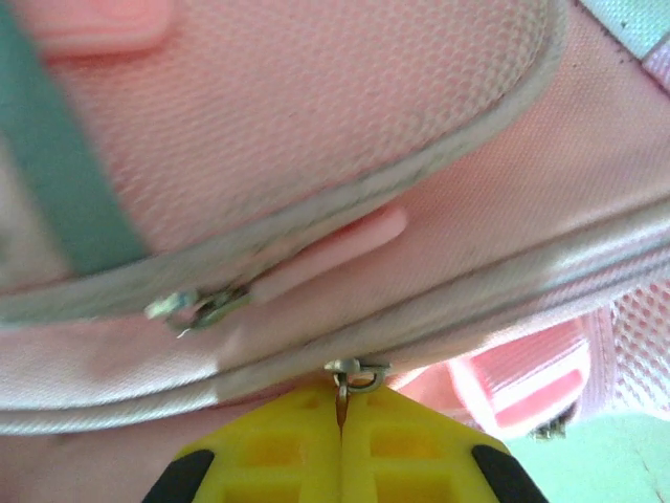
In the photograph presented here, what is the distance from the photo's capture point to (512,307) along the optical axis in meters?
0.090

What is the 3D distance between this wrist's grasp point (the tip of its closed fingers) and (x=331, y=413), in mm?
19

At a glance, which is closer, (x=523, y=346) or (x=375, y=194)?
(x=375, y=194)

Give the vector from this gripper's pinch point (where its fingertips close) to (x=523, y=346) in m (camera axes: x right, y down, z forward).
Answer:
(0.048, -0.009, 0.016)

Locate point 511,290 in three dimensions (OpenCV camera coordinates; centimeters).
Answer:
(3.8, 0.9, 8.8)

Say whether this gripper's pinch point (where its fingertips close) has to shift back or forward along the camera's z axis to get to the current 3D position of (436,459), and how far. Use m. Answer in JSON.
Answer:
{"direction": "back", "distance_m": 0.033}

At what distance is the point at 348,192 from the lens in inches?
3.05

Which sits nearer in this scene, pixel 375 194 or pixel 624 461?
pixel 375 194

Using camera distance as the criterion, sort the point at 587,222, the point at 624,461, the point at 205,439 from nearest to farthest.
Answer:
the point at 205,439 < the point at 587,222 < the point at 624,461

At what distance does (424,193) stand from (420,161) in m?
0.014

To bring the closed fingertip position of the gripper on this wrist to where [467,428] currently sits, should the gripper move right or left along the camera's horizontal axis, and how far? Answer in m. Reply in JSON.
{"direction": "right", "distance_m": 0.021}

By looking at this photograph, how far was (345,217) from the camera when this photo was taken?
0.079 metres

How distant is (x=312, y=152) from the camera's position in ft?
0.257

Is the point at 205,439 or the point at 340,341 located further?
the point at 340,341

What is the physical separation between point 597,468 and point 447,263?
0.175 metres

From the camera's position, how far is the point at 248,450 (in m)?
0.065

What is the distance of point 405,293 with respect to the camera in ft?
0.292

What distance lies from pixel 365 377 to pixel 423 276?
0.027m

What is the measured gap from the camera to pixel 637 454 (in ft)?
0.648

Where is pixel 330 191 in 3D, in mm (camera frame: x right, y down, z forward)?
(-1, -11, 78)

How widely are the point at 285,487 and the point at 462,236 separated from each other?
5.9 cm

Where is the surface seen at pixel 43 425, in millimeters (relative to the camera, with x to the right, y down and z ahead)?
(-63, 38, 87)

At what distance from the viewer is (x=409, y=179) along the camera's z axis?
3.10 inches

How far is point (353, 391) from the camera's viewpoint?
83mm

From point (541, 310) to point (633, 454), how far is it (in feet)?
0.553

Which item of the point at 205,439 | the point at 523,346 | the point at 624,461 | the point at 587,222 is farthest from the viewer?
the point at 624,461
